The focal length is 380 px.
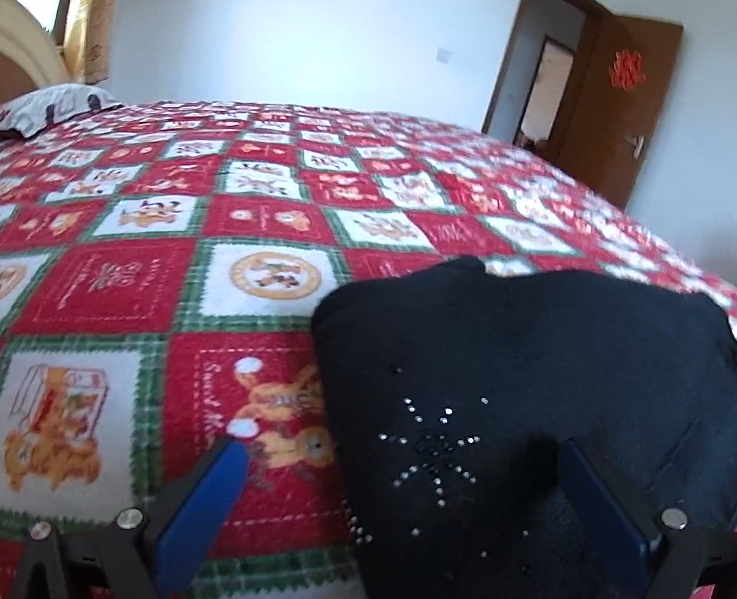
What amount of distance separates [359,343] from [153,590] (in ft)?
0.32

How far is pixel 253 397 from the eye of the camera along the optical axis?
13.5 cm

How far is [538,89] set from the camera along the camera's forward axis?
12.255 feet

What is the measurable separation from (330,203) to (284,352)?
221mm

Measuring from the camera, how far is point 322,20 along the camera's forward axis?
5.834 ft

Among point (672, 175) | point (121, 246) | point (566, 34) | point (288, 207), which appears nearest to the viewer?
point (121, 246)

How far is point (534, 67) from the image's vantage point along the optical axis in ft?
11.69

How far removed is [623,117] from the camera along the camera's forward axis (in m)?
1.99

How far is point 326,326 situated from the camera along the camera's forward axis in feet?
0.46

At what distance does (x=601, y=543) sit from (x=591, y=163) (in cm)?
302.2

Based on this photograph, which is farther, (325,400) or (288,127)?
(288,127)

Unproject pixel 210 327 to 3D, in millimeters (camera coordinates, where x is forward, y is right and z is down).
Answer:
(160, -73, 12)

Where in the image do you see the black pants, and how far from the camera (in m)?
(534, 404), 0.107 m

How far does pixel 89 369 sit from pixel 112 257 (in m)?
0.10

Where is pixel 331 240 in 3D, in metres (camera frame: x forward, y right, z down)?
(0.270, -0.027, -0.043)

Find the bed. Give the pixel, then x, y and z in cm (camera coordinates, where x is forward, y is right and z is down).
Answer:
(107, 294), at (16.2, -13.8, -0.6)

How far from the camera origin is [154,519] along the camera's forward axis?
0.06 m

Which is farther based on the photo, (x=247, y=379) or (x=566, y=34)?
(x=566, y=34)

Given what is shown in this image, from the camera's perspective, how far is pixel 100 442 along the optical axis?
101 millimetres
